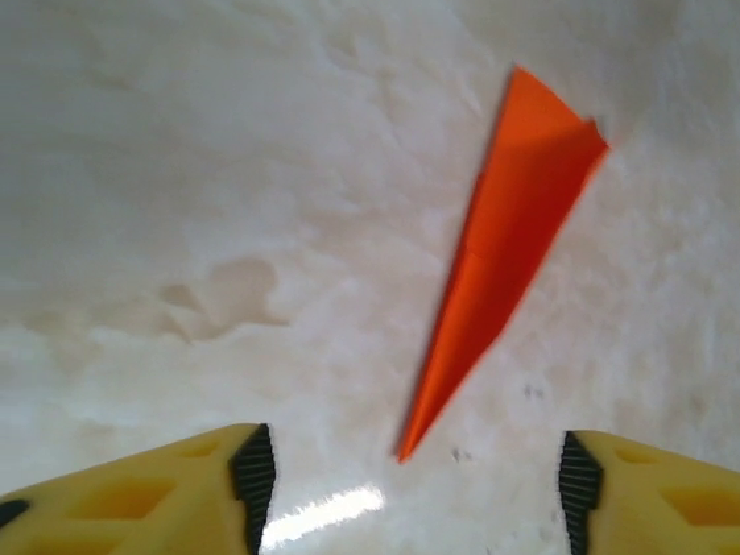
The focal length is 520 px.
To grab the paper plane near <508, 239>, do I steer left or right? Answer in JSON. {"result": "right"}
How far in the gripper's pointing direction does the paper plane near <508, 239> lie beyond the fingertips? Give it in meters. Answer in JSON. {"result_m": 0.166}
